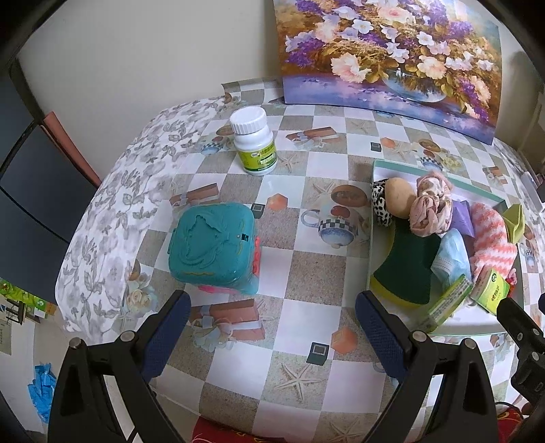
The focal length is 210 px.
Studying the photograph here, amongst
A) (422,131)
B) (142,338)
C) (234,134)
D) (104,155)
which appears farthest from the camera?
(104,155)

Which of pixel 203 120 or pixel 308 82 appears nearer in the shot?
pixel 308 82

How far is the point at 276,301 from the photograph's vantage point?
0.758 ft

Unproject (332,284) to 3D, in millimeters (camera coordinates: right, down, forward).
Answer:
(71, 58, 229)

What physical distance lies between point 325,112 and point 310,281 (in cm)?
36.1

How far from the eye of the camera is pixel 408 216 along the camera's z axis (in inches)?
7.87

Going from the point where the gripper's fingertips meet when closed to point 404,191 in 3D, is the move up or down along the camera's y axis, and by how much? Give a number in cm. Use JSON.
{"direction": "up", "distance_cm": 8.4}

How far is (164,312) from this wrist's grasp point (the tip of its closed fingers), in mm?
68

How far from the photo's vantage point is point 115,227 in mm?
340

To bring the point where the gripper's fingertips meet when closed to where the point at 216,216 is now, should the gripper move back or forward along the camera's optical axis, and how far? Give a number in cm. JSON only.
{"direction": "forward", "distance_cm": 6.0}

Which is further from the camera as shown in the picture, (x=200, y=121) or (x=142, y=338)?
(x=200, y=121)

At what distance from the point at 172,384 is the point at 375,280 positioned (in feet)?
0.899

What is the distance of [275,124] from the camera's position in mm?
390

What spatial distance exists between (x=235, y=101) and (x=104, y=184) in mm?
432

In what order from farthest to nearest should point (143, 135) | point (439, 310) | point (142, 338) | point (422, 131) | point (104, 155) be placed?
point (104, 155), point (143, 135), point (422, 131), point (439, 310), point (142, 338)

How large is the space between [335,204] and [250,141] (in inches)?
5.69

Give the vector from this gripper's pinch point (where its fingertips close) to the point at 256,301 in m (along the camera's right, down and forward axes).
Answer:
(-0.017, 0.044, 0.104)

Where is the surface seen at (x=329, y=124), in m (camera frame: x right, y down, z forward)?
(0.116, -0.220, 0.364)

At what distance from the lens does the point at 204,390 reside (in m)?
0.187

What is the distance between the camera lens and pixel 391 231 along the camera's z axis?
0.748 feet

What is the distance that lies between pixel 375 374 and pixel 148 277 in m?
0.330

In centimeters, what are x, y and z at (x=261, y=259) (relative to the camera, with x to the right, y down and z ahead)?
(-1.2, 3.2, 25.8)

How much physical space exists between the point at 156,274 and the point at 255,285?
0.159 m

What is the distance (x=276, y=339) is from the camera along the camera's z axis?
0.210 m

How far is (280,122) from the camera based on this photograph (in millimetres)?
392

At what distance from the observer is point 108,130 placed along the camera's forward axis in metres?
0.700
